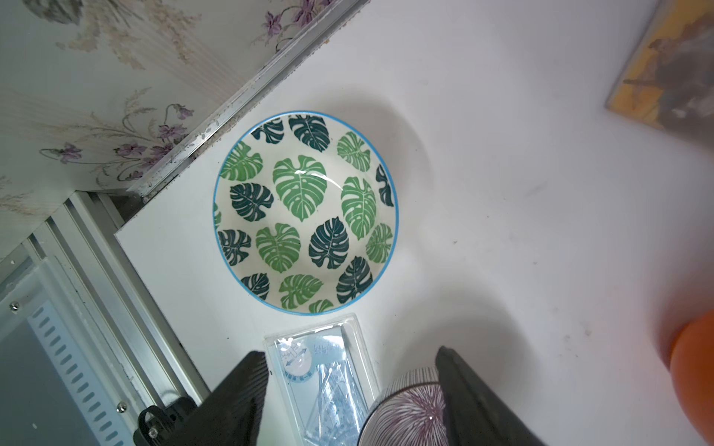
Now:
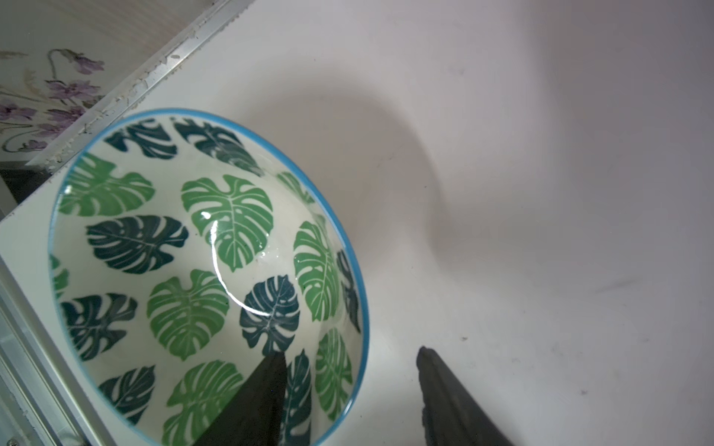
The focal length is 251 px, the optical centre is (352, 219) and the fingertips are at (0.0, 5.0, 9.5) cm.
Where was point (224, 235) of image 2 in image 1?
[295, 197]
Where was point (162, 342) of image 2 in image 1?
[267, 263]
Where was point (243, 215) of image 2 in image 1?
[307, 183]
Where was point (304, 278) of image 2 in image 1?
[349, 216]
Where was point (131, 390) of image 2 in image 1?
[258, 283]
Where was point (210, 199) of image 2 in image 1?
[287, 174]
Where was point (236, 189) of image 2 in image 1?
[303, 165]
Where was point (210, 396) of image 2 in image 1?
[303, 287]
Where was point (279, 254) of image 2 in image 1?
[331, 204]
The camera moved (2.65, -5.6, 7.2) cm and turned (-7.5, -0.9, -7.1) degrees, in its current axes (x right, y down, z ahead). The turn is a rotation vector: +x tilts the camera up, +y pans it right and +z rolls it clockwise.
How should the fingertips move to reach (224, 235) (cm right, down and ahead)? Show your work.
Match in image 1: (295, 197)
Lens distortion: small
Without the rotation = (295, 197) rotated by (7.5, 0.9, 7.1) degrees = (303, 157)
Disparity in x = 303 − 224 = 79 px
Pixels from centre = 303 − 352 = -49 px
Depth = (focal length × move right − pixels from centre × move ahead) / disparity = (251 × 2.65 − (-49) × 7.2) / 79 = (665.15 − (-352.8)) / 79 = 1017.95 / 79 = 12.9 cm
Right of the camera = (x − centre x) × depth / focal length = (224 − 352) × 12.9 / 251 = -6.6 cm
Down from the camera = (y − centre y) × depth / focal length = (235 − 219) × 12.9 / 251 = 0.8 cm
From the fingertips = (right, down, depth) − fingertips = (-6.6, 0.8, 12.9) − (0.0, 5.0, 9.5) = (-6.6, -4.2, 3.4) cm
Between the fingers? no
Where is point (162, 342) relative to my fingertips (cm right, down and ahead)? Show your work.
Match in image 1: (267, 263)
Lens distortion: small
Without the rotation = (267, 263) rotated by (7.5, 0.9, 7.1) degrees = (270, 219)
Disparity in y = 219 − 342 = -123 px
Pixels from centre = 219 − 219 = 0 px
Depth = (focal length × move down − pixels from centre × move ahead) / disparity = (251 × (-5.6) − 0 × 7.2) / (-123) = (-1405.6 − 0) / (-123) = -1405.6 / (-123) = 11.4 cm
Right of the camera ≈ -8.6 cm
Down from the camera ≈ 5.3 cm
From the fingertips = (right, down, depth) − fingertips = (-8.6, 5.3, 11.4) − (0.0, 5.0, 9.5) = (-8.6, 0.3, 1.9) cm
Between the fingers? no
